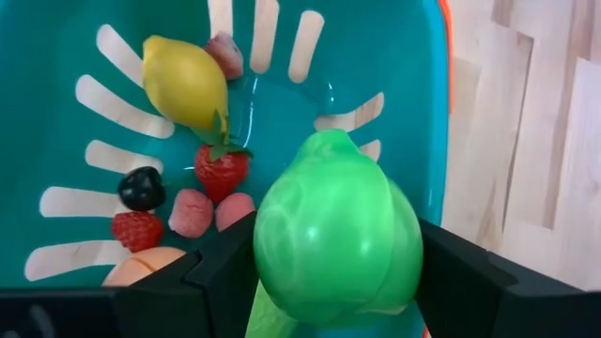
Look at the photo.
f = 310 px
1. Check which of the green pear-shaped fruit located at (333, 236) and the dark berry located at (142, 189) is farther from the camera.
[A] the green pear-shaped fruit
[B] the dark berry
[B]
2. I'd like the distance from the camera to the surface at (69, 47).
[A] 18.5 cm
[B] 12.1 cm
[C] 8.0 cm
[B]
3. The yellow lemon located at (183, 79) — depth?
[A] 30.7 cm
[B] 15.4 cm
[B]
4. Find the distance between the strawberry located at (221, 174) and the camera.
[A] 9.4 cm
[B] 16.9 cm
[B]
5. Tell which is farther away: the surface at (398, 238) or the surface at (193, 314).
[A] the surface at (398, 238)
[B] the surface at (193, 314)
[A]
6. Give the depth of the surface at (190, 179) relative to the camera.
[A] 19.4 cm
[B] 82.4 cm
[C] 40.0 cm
[A]
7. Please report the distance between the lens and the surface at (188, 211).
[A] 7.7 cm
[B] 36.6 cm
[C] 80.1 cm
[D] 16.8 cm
[D]
